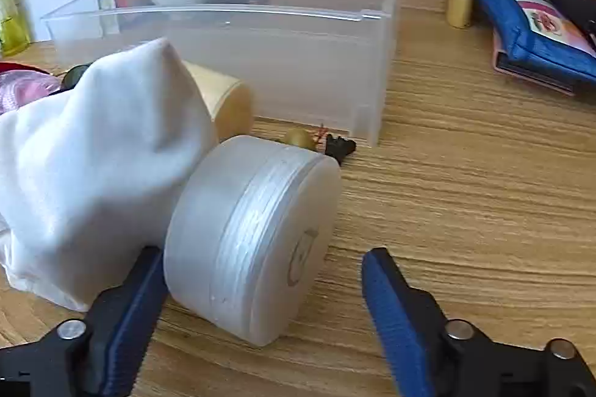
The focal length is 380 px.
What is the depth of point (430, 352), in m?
0.068
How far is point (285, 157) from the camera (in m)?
0.103
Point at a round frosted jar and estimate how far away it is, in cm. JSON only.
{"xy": [254, 239], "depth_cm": 8.8}
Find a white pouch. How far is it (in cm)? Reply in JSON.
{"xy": [86, 172], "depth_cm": 9.3}
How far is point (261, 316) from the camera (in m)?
0.095
